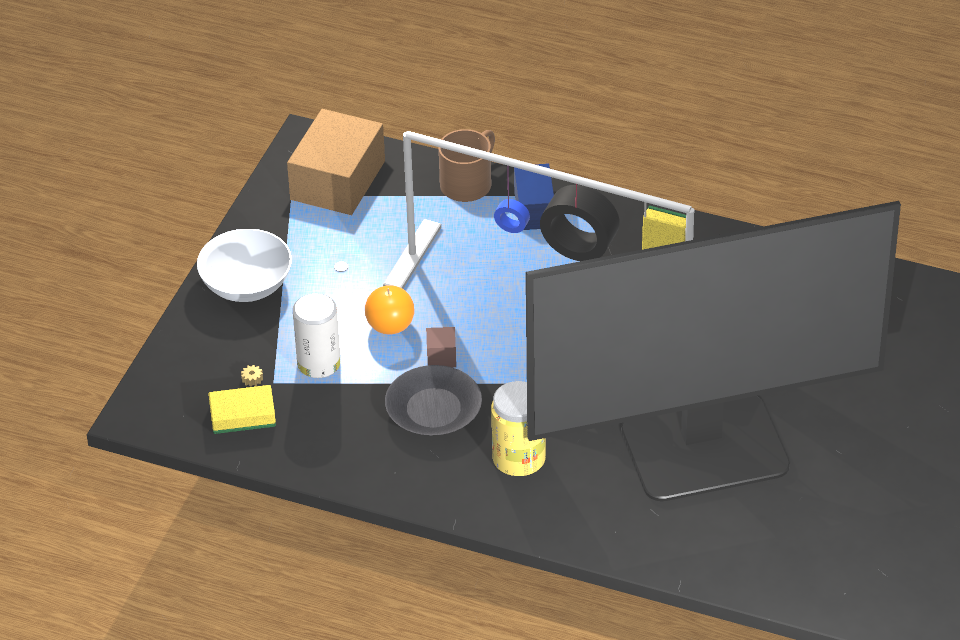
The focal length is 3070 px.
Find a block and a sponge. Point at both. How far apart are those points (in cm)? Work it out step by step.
Block: pixel (533, 193), depth ≈ 483.5 cm
Sponge: pixel (242, 409), depth ≈ 455.0 cm
Difference in the image plane ≈ 54.9 cm
Depth difference = 483.5 - 455.0 = 28.5 cm
Total distance = √(difference in the image plane² + depth difference²) = √(54.9² + 28.5²) = 61.9 cm
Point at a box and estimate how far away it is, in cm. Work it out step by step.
Location: (336, 161)
Edge pixels: (324, 208), (347, 115)
Size in the image = √((347 - 324)² + (208 - 115)²) = 96 px
Real size ≈ 15.9 cm
Depth = focal length · real size / size in the image = 3070 · 15.9 / 96 = 508.5 cm
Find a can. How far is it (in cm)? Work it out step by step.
Location: (316, 335)
Edge pixels: (313, 294), (319, 377)
Size in the image = √((319 - 313)² + (377 - 294)²) = 83 px
Real size ≈ 13.2 cm
Depth = focal length · real size / size in the image = 3070 · 13.2 / 83 = 488.2 cm
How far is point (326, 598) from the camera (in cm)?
516.3
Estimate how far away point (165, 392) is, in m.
4.62
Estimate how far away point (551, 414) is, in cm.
437.4
